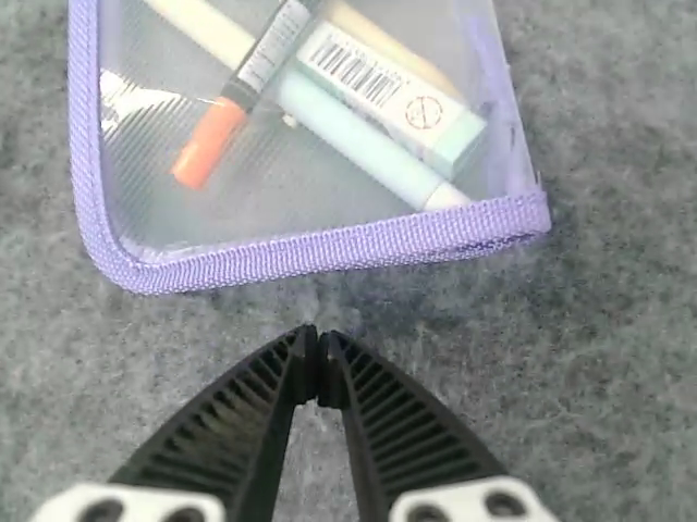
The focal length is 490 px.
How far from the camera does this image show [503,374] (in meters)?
0.142

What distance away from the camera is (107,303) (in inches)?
5.83

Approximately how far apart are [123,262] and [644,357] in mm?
148

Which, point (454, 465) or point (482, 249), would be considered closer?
point (454, 465)

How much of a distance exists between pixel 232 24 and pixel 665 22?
144mm

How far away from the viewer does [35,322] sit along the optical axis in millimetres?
147

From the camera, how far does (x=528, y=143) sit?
0.157m

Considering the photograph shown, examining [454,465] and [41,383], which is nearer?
[454,465]

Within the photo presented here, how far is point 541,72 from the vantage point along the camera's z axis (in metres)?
0.161

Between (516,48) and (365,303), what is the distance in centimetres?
9.9

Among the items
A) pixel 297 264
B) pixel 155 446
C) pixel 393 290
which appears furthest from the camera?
pixel 393 290

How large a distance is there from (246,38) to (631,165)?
0.128m

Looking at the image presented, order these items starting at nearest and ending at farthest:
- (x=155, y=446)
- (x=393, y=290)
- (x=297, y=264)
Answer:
(x=155, y=446), (x=297, y=264), (x=393, y=290)

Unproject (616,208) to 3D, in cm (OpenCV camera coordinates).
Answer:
(7.9, -1.6, 15.1)

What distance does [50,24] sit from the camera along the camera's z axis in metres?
0.170

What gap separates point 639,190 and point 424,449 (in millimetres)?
112

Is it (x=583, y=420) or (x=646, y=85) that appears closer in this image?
(x=583, y=420)

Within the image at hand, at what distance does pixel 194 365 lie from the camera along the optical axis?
0.472ft

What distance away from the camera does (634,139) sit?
156 millimetres

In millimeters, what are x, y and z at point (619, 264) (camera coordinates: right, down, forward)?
(78, 1, 147)

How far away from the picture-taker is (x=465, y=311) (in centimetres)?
14.6

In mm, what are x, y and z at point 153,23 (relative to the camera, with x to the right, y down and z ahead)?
(-66, -77, 159)
